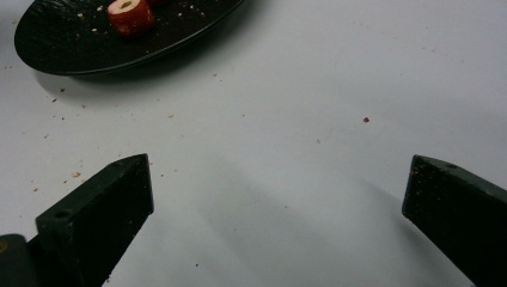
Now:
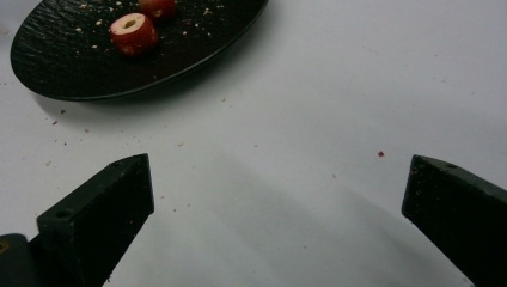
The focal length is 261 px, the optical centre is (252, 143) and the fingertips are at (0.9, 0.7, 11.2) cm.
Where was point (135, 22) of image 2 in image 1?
[131, 2]
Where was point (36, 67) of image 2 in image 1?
[38, 48]
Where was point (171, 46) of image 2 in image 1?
[166, 26]
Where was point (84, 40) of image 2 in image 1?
[85, 24]
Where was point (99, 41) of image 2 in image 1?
[99, 25]
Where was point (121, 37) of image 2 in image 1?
[117, 16]
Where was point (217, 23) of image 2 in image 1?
[211, 4]
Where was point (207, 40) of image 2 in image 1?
[200, 19]
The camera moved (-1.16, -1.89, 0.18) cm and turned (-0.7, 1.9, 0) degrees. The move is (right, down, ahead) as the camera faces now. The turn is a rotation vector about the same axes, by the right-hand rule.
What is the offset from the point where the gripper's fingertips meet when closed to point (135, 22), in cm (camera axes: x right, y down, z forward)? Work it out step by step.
Same point in image 1: (131, 2)
Lens distortion: small
With the camera's turn undone = (131, 2) rotated by (0.7, -1.9, 0) degrees = (119, -4)
Disparity in y = -4 - 22 = -26 px
Pixels from centre = -4 - 143 = -147 px
Depth = (focal length · move down - pixels from centre · move ahead) / disparity = (261 · (-1.89) - (-147) · 0.18) / (-26) = (-493.29 - (-26.46)) / (-26) = -466.83 / (-26) = 18.0 cm
Right of the camera = (x - centre x) · depth / focal length = (135 - 252) · 18.0 / 261 = -8.1 cm
Down from the camera = (y - centre y) · depth / focal length = (22 - 143) · 18.0 / 261 = -8.3 cm
From the fingertips = (right, down, depth) - fingertips = (-8.1, -8.3, 18.0) - (0.9, 0.7, 11.2) = (-9.0, -9.0, 6.8) cm
Between the fingers? no
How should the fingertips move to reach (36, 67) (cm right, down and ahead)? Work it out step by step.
Same point in image 1: (38, 48)
Lens distortion: small
With the camera's turn undone = (38, 48) rotated by (0.7, -1.9, 0) degrees = (22, 42)
Disparity in y = 42 - 67 = -25 px
Pixels from centre = 42 - 143 = -101 px
Depth = (focal length · move down - pixels from centre · move ahead) / disparity = (261 · (-1.89) - (-101) · 0.18) / (-25) = (-493.29 - (-18.18)) / (-25) = -475.11 / (-25) = 19.0 cm
Right of the camera ≈ -16.0 cm
Down from the camera ≈ -5.6 cm
From the fingertips = (right, down, depth) - fingertips = (-16.0, -5.6, 19.0) - (0.9, 0.7, 11.2) = (-16.9, -6.3, 7.8) cm
Between the fingers? no
